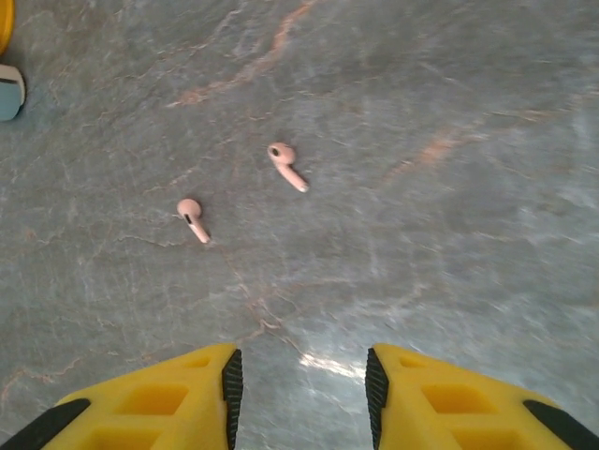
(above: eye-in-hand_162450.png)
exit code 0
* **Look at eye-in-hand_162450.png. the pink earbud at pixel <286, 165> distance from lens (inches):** 8.7
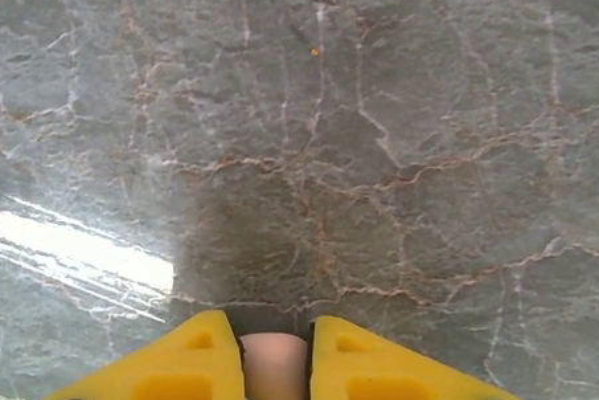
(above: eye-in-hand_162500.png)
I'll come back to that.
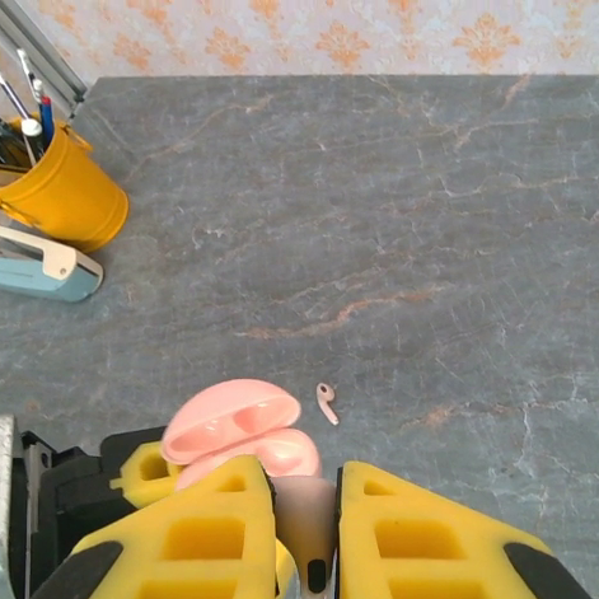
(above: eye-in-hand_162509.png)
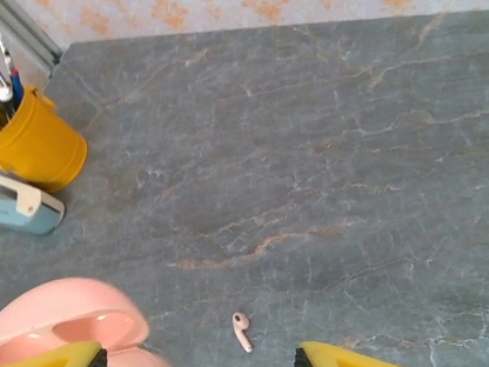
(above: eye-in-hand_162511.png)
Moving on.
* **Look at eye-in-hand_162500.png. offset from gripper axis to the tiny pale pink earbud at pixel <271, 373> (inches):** left: 0.1, down: 0.1
